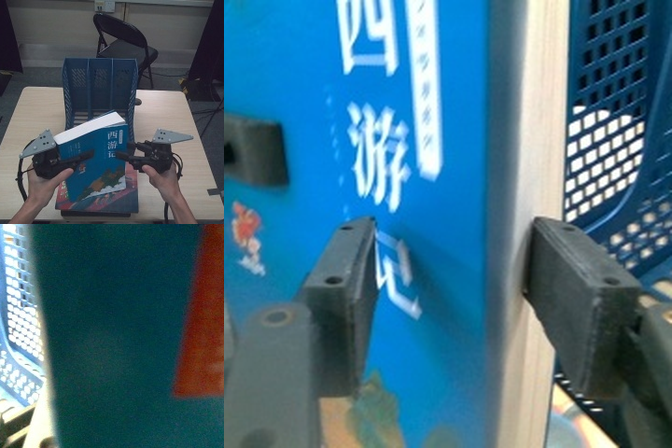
For this image, determine the depth of the book at <434, 176>. Answer: ~10 cm
Is pixel <389, 228> at less than 29 cm from the camera? Answer: yes
How far is pixel <487, 385> from me, looking through this camera? Answer: ~10 cm
Do you think pixel <389, 90> or pixel <303, 127> is closer to the camera? Answer: pixel <389, 90>
Quick one: depth of pixel <439, 200>? Answer: ~10 cm
Length of the straight line joining pixel <389, 90> and pixel <303, 127>? Answer: ~4 cm
Which is more close to camera, pixel <615, 296> or pixel <398, 219>? Answer: pixel <615, 296>
